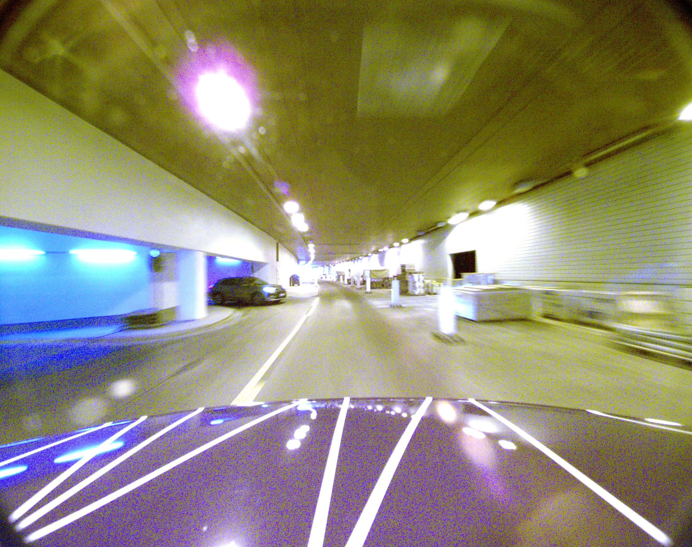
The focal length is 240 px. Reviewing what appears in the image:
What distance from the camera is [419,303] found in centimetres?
1264

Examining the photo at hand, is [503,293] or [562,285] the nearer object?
[503,293]

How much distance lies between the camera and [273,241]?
1884 cm

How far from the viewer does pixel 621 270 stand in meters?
6.08

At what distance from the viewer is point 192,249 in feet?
25.5

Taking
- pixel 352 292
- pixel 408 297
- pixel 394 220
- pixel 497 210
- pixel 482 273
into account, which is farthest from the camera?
pixel 352 292

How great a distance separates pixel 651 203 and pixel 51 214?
38.5 ft

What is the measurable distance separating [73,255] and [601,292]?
15438 millimetres

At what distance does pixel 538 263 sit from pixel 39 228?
1246 cm

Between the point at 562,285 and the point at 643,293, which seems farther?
the point at 562,285

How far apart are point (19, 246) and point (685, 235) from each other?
17019 mm

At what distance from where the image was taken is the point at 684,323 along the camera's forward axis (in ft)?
16.2

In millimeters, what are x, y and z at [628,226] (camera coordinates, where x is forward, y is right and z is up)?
(5912, 6852, 1196)

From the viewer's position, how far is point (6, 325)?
7.39 m

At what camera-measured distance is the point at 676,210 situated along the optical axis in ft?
16.7

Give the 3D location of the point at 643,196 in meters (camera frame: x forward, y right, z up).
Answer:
(5.63, 6.86, 1.85)

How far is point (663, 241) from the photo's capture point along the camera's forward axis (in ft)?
17.3

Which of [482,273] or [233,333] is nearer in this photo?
[233,333]

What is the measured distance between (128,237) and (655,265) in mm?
11722

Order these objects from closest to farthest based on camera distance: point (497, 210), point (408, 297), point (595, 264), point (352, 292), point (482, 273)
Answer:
point (595, 264) < point (497, 210) < point (482, 273) < point (408, 297) < point (352, 292)

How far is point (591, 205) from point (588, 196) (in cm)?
29

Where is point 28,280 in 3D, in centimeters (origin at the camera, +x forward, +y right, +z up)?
(745, -977, -12)

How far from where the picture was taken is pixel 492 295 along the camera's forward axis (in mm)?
6742
